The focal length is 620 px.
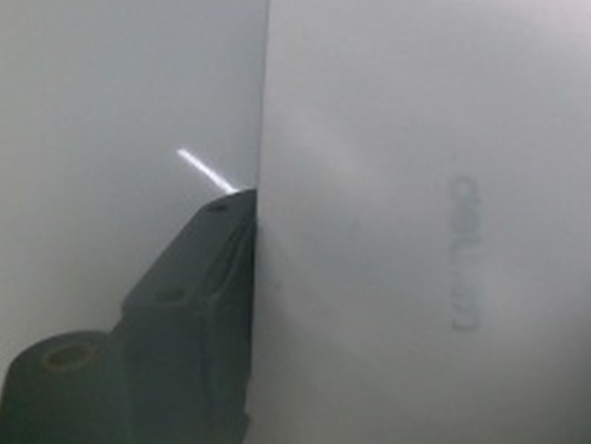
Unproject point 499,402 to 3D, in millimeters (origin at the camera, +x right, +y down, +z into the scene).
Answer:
(27, 24, 80)

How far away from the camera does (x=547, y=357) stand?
81mm

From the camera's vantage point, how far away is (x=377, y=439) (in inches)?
3.25

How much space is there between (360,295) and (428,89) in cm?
3.2

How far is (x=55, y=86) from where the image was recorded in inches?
6.90

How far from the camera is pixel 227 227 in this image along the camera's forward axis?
86 mm

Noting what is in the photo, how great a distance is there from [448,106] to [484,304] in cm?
2.9

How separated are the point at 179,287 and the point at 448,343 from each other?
0.036 m

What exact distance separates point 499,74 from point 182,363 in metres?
0.060

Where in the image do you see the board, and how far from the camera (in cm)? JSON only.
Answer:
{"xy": [9, 26], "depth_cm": 18.0}

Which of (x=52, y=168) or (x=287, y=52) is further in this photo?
(x=52, y=168)

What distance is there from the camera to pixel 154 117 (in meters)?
0.173

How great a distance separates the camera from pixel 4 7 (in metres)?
0.181

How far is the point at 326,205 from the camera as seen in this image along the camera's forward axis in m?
0.088

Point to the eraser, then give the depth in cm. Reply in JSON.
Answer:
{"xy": [453, 207], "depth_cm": 8.5}

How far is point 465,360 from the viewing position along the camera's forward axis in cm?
8.2

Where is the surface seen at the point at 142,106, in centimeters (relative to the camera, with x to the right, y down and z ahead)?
(-4.1, -3.2, 17.4)

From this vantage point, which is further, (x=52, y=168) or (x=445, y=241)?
(x=52, y=168)
